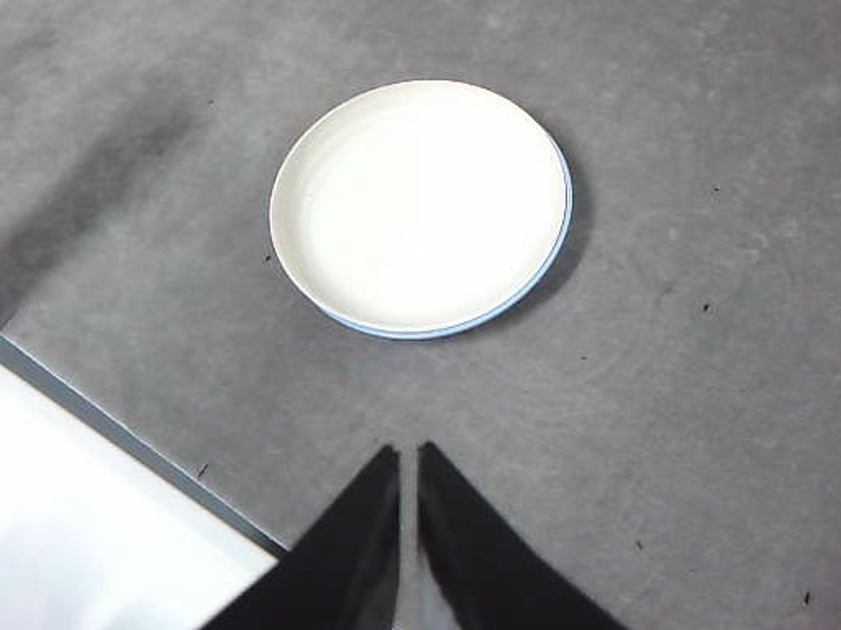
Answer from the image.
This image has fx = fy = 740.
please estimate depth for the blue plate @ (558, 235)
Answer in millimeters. 467 mm.
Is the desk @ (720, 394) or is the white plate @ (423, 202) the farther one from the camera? The white plate.
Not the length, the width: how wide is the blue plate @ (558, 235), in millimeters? 197 mm.
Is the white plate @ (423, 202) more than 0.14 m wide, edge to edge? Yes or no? Yes.
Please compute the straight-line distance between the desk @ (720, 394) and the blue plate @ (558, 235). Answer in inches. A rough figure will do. 5 in.
